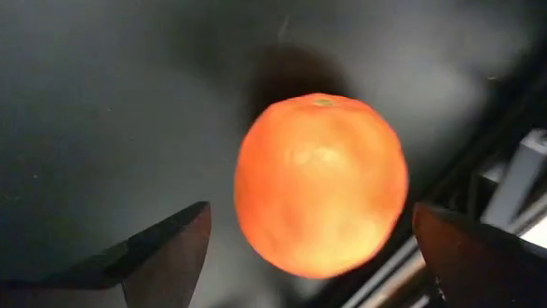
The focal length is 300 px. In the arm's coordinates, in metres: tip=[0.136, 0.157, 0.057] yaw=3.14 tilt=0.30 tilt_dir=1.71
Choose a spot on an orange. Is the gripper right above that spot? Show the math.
Orange: at (321, 182)
Spot straight below the gripper: (319, 218)
Gap right in the picture ≈ 0.001 m
Gap up in the picture ≈ 0.014 m
Picture right, in the arm's axes = (cos(yaw), sin(yaw)) = (cos(3.14), sin(3.14)) = (-1.000, 0.002)
Picture up, in the arm's axes = (-sin(yaw), cos(yaw)) = (-0.002, -1.000)
Move = gap right * picture right + gap up * picture up = 0.001 * (-1.000, 0.002) + 0.014 * (-0.002, -1.000) = (-0.001, -0.014) m
New position = tip + move = (0.136, 0.157) + (-0.001, -0.014) = (0.135, 0.143) m
Distance to move = sqrt((-0.001)^2 + (-0.014)^2) = 0.014 m
Lined up (within 0.02 m)? 0.014 < 0.02, so yes
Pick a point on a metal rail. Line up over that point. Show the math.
Metal rail: at (516, 188)
Spot straight below the gripper: (319, 218)
Gap right in the picture ≈ 0.119 m
Gap up in the picture ≈ -0.031 m, ignoring height (the point only appears above the landing spot because of the viewpoint)
Picture right, in the arm's axes = (cos(yaw), sin(yaw)) = (cos(3.14), sin(3.14)) = (-1.000, 0.002)
Picture up, in the arm's axes = (-sin(yaw), cos(yaw)) = (-0.002, -1.000)
Move = gap right * picture right + gap up * picture up = 0.119 * (-1.000, 0.002) + (-0.031) * (-0.002, -1.000) = (-0.119, 0.031) m
New position = tip + move = (0.136, 0.157) + (-0.119, 0.031) = (0.017, 0.188) m
Distance to move = sqrt((-0.119)^2 + 0.031^2) = 0.123 m
Lined up already (within 0.02 m)? 0.123 >= 0.02, so no
